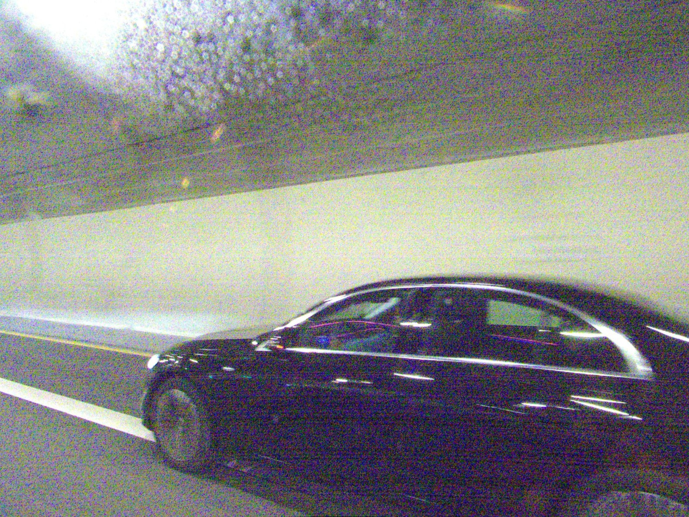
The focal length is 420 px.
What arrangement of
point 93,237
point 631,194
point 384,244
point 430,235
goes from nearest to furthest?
point 631,194
point 430,235
point 384,244
point 93,237

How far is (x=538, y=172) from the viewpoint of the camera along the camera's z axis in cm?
588

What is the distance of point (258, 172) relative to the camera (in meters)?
8.27

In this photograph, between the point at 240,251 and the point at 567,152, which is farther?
the point at 240,251

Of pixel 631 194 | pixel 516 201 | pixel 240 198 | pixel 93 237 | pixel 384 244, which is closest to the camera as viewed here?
pixel 631 194

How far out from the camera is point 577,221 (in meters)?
5.76

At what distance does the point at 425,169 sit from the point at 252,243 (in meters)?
3.96

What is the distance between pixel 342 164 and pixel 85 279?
9.05m

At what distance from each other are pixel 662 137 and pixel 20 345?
11393mm

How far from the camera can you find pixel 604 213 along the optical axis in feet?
18.3

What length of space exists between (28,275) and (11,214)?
199 centimetres

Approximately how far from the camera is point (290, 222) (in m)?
8.21

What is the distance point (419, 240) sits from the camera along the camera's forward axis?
22.6 ft

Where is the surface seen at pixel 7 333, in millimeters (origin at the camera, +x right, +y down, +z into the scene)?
(-8057, 1723, 9966)

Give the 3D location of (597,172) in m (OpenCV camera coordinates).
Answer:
(3.28, -1.08, 5.55)

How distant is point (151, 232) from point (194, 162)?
8.49 feet

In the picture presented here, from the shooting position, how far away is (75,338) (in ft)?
30.2

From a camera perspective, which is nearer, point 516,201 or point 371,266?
point 516,201

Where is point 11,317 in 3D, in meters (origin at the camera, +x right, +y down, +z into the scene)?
(-10.34, 1.76, 12.95)

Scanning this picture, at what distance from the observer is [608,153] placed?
5433mm

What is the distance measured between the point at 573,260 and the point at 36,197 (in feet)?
46.7

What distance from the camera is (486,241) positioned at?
20.9 feet

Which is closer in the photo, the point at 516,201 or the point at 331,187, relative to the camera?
the point at 516,201
